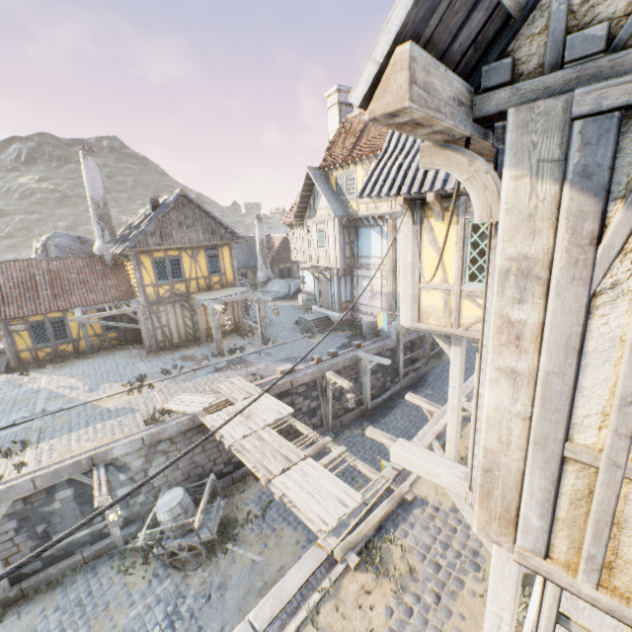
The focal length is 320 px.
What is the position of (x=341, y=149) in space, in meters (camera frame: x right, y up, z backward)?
(1.47, 9.74, -18.50)

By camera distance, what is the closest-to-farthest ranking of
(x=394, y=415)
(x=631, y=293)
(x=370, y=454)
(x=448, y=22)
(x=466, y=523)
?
1. (x=448, y=22)
2. (x=631, y=293)
3. (x=466, y=523)
4. (x=370, y=454)
5. (x=394, y=415)

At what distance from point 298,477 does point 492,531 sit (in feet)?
21.4

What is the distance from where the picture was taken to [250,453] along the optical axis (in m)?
9.16

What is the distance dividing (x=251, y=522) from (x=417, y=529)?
650cm

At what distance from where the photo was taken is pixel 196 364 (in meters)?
16.5

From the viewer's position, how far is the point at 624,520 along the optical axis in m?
1.84

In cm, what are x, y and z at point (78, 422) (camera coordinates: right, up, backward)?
(-895, -400, -1191)

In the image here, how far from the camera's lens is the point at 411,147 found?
7.05 meters

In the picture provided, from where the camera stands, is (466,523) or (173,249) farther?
(173,249)

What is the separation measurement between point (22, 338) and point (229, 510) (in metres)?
15.3

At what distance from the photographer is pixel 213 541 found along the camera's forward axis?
10328 mm

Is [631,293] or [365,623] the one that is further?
[365,623]

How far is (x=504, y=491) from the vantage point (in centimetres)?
229

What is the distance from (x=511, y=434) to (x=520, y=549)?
0.87 metres

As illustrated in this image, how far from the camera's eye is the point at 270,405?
11.7 metres

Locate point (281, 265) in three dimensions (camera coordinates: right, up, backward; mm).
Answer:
(-3753, 5603, -34812)

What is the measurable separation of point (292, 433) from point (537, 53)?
48.0 feet

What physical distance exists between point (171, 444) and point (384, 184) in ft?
36.6

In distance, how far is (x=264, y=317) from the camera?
60.4 ft

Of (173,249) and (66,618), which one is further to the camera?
(173,249)

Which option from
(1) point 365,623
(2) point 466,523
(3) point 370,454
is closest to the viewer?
(1) point 365,623

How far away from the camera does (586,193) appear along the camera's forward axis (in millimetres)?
1591
